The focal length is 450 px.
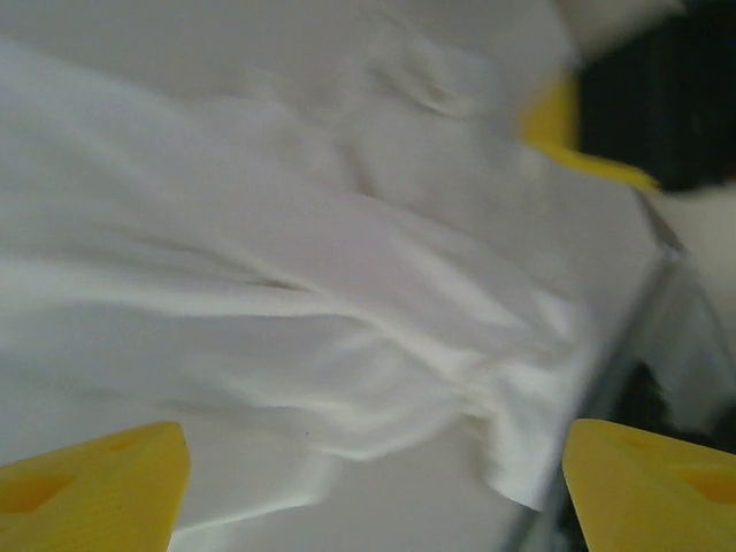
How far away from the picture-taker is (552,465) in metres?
0.34

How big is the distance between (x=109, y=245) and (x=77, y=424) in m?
0.07

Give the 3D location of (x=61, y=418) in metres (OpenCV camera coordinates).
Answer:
(-0.122, 0.057, 0.177)

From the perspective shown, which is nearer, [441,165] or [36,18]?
[36,18]

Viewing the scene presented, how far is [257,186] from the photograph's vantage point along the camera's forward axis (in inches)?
9.05

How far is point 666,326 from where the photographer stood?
51.5 centimetres

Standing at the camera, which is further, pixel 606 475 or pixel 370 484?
pixel 370 484

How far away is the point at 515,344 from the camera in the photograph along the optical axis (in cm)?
25.4

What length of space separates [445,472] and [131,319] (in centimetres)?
21.1

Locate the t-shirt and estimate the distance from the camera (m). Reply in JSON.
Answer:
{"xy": [288, 311], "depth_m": 0.208}

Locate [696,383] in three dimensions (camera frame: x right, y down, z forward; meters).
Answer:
(0.400, 0.132, 0.546)

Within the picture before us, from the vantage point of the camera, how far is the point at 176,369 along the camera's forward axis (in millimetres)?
204

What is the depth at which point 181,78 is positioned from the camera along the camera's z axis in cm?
22.5

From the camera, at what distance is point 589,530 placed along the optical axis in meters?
0.09

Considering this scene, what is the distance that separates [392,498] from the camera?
265 mm

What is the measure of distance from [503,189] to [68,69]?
297mm

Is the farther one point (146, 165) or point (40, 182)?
point (146, 165)

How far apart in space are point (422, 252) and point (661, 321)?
0.42m
